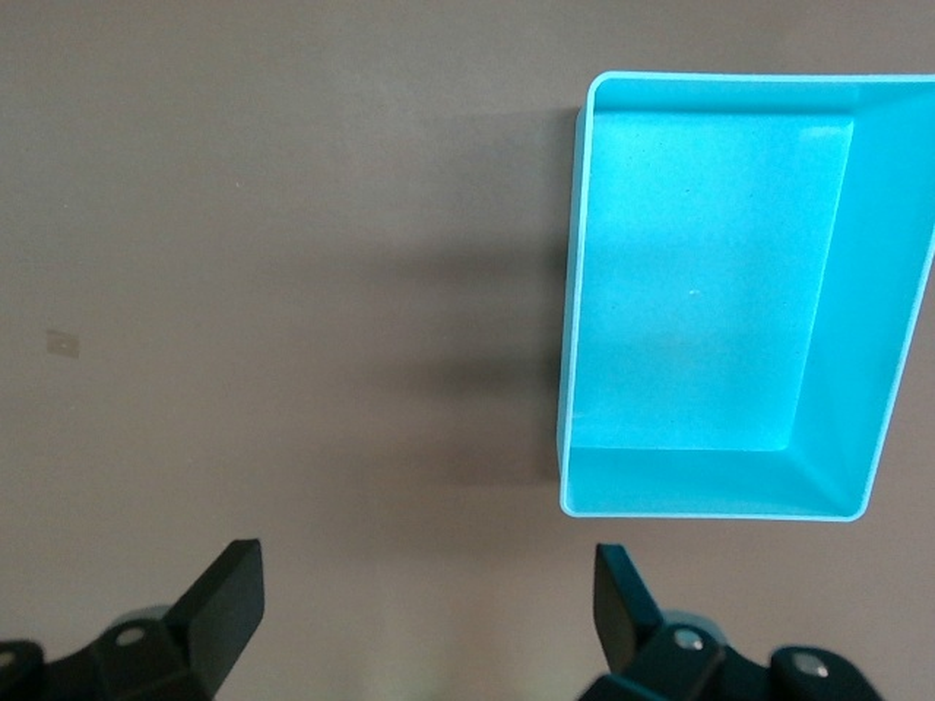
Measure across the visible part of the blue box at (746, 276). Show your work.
Real size ≈ 32.2 cm
Opposite edges: (743, 516), (750, 75)
Size in pixels = √((750 - 743)² + (516 - 75)²) = 441 px
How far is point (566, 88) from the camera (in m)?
0.445
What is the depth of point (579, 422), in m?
0.528
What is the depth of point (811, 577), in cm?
57.4
